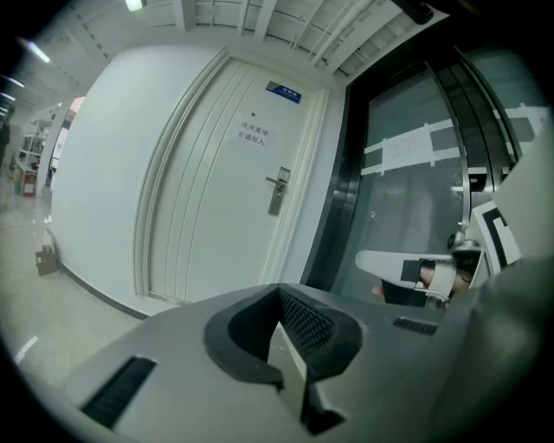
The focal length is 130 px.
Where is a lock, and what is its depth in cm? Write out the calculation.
Pixel: (278, 192)
Endpoints: (268, 209), (281, 167)
Apparent size = √((281 - 268)² + (209 - 167)²) = 44 px
Physical size ≈ 31.1 cm
Depth = focal length × physical size / apparent size = 130 × 31.1 / 44 = 91.9 cm
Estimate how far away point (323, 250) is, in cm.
91.3
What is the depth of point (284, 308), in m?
0.09
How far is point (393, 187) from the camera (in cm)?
59.7
